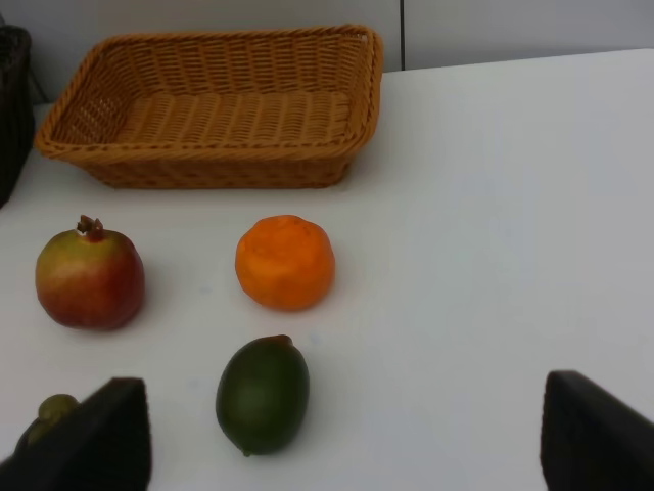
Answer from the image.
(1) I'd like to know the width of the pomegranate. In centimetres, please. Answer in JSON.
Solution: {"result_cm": 8.0}
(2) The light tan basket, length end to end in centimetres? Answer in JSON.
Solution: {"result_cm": 30.3}
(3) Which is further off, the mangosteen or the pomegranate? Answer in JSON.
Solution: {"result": "pomegranate"}
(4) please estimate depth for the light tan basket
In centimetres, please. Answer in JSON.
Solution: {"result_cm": 53.2}
